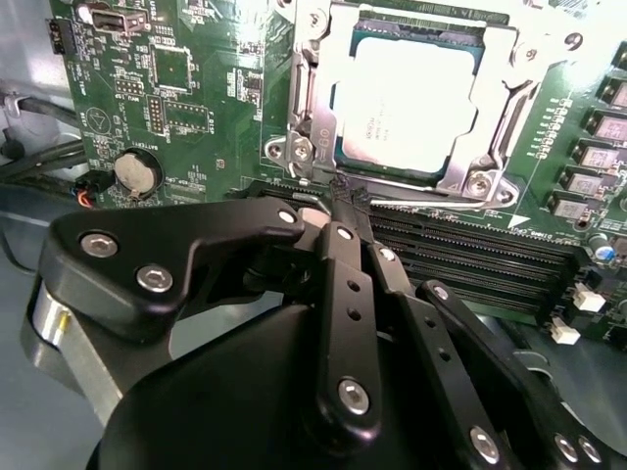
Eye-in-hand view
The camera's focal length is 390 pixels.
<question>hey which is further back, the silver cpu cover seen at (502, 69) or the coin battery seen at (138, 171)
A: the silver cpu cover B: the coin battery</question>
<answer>B</answer>
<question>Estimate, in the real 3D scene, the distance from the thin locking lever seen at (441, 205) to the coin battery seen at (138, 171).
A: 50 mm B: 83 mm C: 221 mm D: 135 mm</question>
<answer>D</answer>
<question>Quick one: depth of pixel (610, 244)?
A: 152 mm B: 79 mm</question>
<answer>A</answer>
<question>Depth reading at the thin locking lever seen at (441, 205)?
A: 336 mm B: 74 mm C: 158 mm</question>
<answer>C</answer>
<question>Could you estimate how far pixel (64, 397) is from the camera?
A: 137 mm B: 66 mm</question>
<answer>A</answer>
